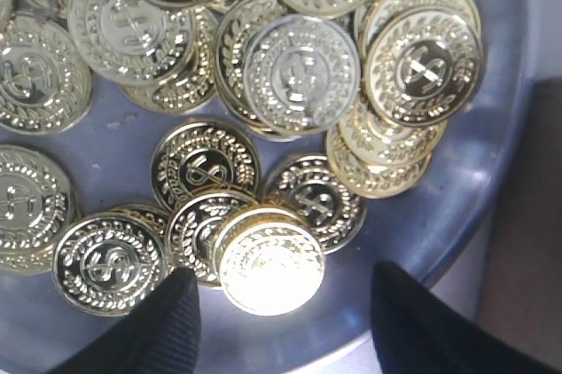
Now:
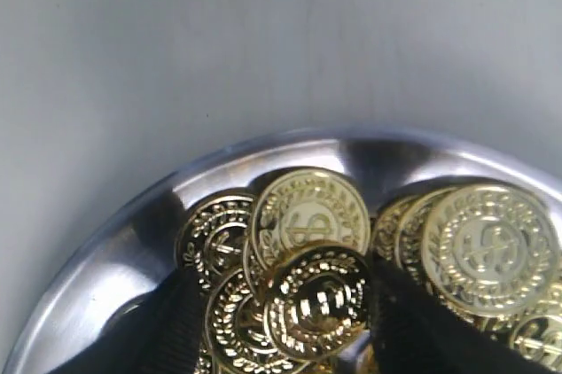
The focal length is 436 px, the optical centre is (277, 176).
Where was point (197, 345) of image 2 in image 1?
on the gripper
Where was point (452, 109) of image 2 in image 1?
out of view
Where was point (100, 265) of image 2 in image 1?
out of view
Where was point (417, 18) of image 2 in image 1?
out of view
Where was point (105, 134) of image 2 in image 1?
out of view
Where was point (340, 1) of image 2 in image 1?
out of view
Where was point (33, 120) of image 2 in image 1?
out of view
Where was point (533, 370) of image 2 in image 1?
on the gripper
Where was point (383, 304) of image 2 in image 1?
on the gripper
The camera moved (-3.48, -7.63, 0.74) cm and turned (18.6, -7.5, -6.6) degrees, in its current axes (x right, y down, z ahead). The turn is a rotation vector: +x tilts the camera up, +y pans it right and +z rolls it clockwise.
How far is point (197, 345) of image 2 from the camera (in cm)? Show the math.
In image 1: it moves with the camera, so can't triangulate
Depth ~ 11.3 cm
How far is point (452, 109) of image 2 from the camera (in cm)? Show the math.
In image 1: out of view, so can't triangulate
Depth ~ 13.1 cm
